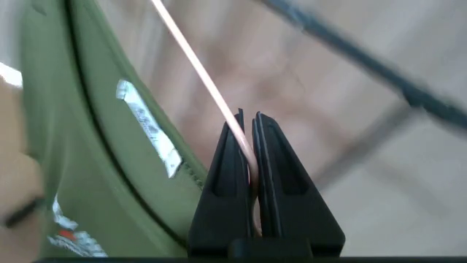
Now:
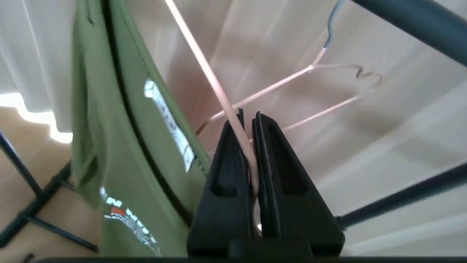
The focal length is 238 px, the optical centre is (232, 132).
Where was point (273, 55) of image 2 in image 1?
[268, 80]
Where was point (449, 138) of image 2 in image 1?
[404, 161]
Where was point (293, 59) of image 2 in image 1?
[282, 84]
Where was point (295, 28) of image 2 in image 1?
[283, 61]
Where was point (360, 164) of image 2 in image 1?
[336, 183]
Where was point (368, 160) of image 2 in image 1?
[342, 179]
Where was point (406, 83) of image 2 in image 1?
[364, 109]
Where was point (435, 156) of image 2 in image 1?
[397, 178]
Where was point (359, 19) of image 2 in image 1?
[326, 58]
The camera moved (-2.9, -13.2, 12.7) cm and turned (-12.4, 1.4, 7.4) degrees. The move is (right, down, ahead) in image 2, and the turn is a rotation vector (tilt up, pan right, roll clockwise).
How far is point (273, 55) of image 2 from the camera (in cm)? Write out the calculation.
In image 1: (268, 80)
Lens distortion: small
Corrected for the turn = (268, 80) rotated by (12.4, -1.4, -7.4) degrees = (254, 19)
Disparity in y = 19 - 55 = -36 px
Pixels from centre = 19 - 132 = -113 px
Depth = (focal length × move down - pixels from centre × move ahead) / disparity = (238 × (-13.2) - (-113) × 12.7) / (-36) = (-3141.6 - (-1435.1)) / (-36) = -1706.5 / (-36) = 47.4 cm
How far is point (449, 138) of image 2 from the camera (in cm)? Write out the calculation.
In image 1: (404, 161)
Lens distortion: small
Corrected for the turn = (404, 161) rotated by (12.4, -1.4, -7.4) degrees = (395, 88)
Disparity in x = 395 - 449 = -54 px
Pixels from centre = 395 - 232 = 163 px
Depth = (focal length × move right - pixels from centre × move ahead) / disparity = (238 × (-2.9) - 163 × 12.7) / (-54) = (-690.2 - 2070.1) / (-54) = -2760.3 / (-54) = 51.1 cm
